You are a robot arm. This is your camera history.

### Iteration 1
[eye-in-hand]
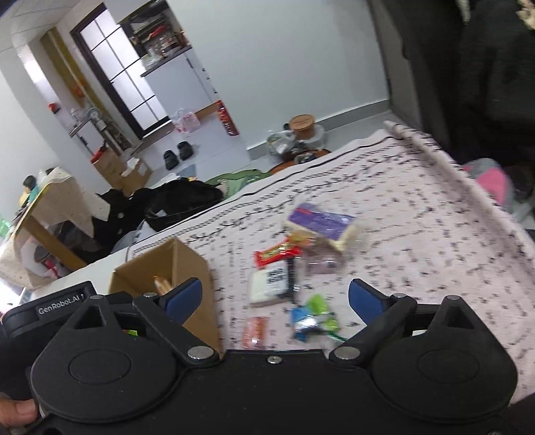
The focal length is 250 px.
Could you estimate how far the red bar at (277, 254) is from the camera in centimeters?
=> Depth: 33.8 cm.
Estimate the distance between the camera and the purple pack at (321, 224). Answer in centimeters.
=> About 31.3 cm from the camera.
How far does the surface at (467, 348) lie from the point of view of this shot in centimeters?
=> Depth: 4.6 cm.
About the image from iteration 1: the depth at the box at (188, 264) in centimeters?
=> Roughly 31.7 cm.

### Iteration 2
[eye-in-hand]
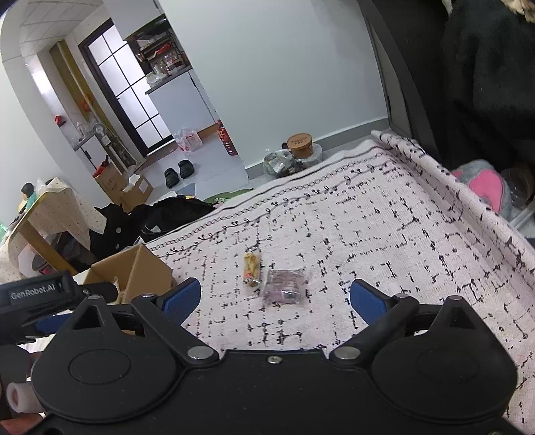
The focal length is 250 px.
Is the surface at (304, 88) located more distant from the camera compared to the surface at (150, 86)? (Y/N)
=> N.
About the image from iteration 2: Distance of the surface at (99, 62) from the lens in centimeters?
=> 194.1 cm.
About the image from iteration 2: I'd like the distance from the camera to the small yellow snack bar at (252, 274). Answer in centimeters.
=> Looks like 30.2 cm.
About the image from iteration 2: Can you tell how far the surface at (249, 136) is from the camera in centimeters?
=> That's 127.6 cm.
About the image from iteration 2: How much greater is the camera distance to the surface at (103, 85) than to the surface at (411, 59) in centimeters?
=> By about 189.6 cm.
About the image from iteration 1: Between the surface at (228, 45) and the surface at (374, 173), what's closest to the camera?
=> Pretty sure it's the surface at (374, 173).
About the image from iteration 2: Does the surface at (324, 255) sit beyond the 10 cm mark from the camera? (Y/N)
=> Y.
